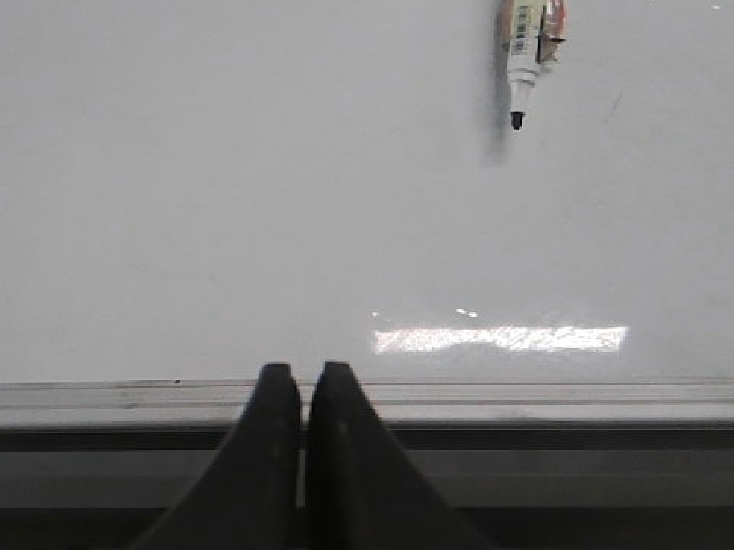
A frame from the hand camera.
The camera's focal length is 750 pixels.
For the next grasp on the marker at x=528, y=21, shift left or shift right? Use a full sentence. For alignment with the marker at x=528, y=21, the direction of travel is right.
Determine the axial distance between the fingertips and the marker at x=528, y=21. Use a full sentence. In the gripper's forward direction, the gap from the tips to the marker at x=528, y=21 measures 9.8 in.
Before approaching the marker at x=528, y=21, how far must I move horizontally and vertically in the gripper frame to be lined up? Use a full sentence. The gripper should go 4.1 in to the right and 1.2 in up.
